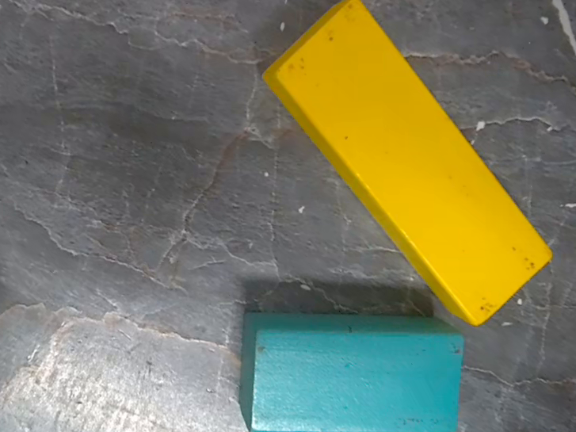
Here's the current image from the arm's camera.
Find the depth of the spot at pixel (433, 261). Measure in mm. 168 millimetres
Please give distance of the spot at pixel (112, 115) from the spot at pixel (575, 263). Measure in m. 0.152 metres
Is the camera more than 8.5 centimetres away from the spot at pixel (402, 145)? yes
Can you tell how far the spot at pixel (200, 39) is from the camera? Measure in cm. 15.2 centimetres
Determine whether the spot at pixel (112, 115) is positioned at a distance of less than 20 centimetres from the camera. yes
